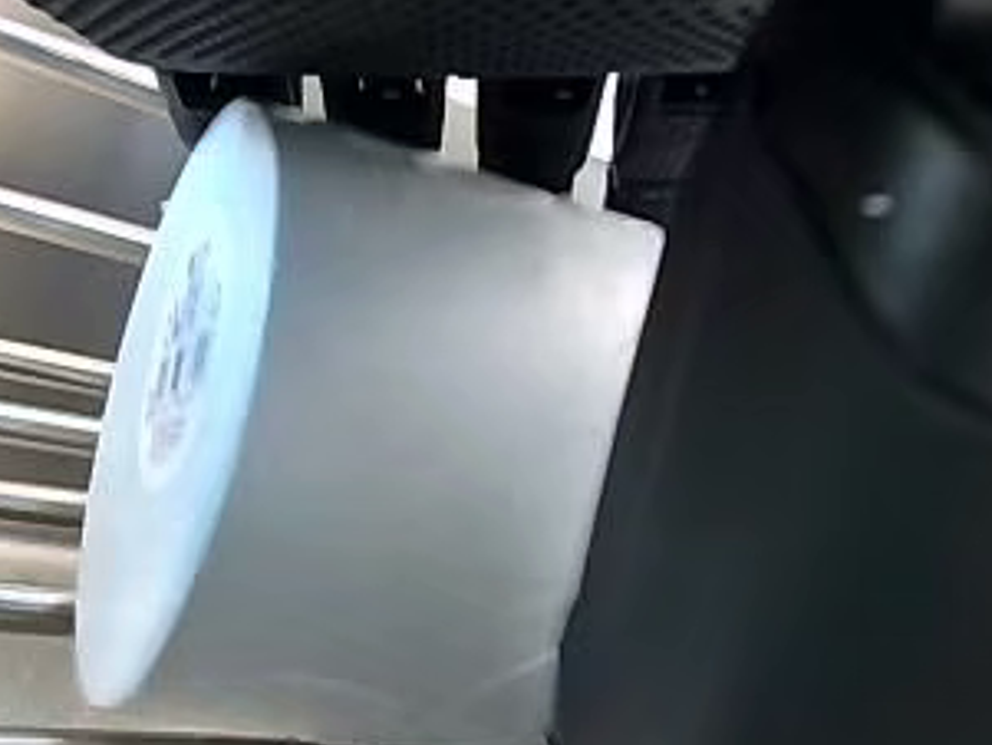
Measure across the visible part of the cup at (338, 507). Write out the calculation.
Actual size ≈ 5.8 cm
Opposite edges: (284, 733), (424, 156)
Size in pixels = √((424 − 284)² + (733 − 156)²) = 594 px
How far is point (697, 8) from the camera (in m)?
0.07
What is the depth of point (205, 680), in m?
0.09
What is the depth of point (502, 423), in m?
0.09
